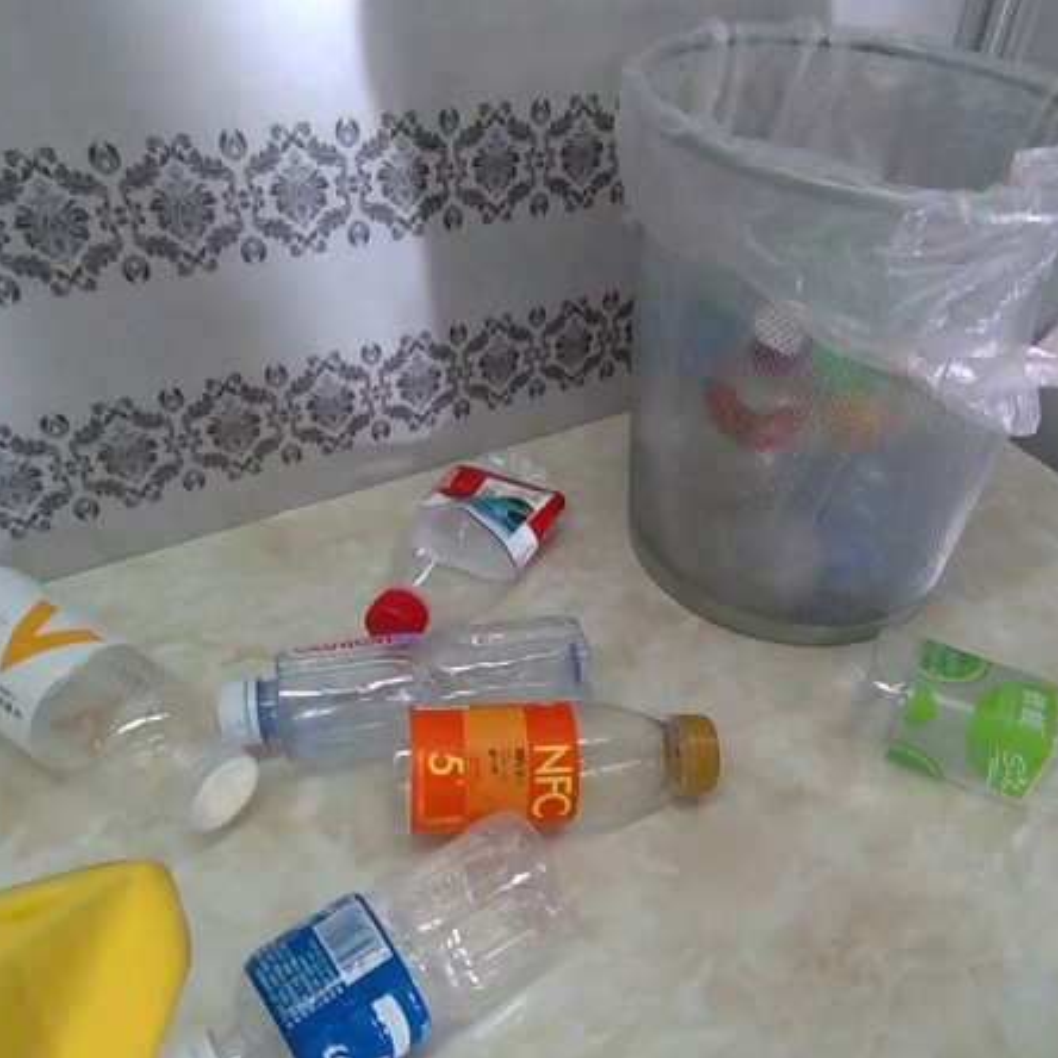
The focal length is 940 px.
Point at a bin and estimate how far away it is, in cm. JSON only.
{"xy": [816, 473], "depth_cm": 48.4}
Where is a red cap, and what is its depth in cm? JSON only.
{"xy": [396, 613], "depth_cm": 50.3}
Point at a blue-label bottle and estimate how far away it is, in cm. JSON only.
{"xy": [363, 973], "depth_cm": 33.8}
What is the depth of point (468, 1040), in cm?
38.3
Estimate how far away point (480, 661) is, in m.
0.47
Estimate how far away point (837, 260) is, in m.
0.38
